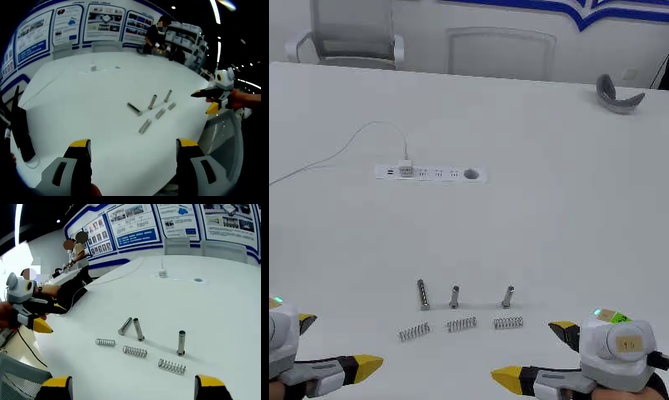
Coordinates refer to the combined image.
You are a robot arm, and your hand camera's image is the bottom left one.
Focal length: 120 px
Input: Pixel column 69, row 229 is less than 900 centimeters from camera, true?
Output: yep
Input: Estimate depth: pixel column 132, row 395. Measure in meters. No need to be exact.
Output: roughly 0.16 meters
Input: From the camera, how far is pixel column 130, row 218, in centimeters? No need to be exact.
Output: roughly 218 centimeters
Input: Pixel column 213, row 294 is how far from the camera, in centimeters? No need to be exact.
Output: roughly 35 centimeters
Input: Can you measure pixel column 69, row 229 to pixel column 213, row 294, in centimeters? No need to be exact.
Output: roughly 493 centimeters
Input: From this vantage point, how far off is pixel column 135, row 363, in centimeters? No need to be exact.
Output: roughly 22 centimeters
